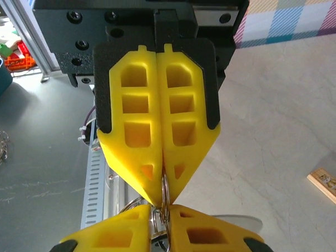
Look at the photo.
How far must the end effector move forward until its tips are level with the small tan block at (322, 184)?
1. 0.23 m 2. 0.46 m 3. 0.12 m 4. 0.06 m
1.
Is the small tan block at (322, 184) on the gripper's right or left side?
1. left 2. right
2.
